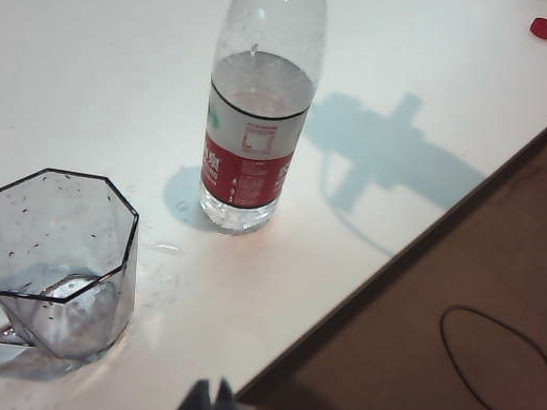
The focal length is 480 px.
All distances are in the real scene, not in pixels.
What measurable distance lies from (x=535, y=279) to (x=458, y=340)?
0.33 m

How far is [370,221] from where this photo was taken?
1.374ft

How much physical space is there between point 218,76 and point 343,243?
0.604 ft

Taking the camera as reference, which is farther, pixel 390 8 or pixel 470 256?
pixel 470 256

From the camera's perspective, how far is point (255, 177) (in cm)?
32.9

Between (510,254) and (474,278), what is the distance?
16.0 cm

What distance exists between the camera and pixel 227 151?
31.1 cm

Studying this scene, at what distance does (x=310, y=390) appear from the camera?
1015 millimetres

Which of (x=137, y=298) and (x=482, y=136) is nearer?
(x=137, y=298)

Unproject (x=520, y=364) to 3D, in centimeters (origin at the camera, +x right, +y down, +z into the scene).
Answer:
(58.4, 37.8, 115.7)

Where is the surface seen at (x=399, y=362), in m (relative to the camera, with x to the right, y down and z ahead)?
(0.286, 0.356, 1.096)

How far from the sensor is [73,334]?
0.27m

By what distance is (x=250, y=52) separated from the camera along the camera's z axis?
10.37 inches

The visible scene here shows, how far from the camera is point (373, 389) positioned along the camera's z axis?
1043 mm

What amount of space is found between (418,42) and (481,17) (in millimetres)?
144

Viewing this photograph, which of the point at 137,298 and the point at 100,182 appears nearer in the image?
the point at 100,182

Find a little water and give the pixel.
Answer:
(72,306)

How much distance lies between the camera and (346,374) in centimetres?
105.2
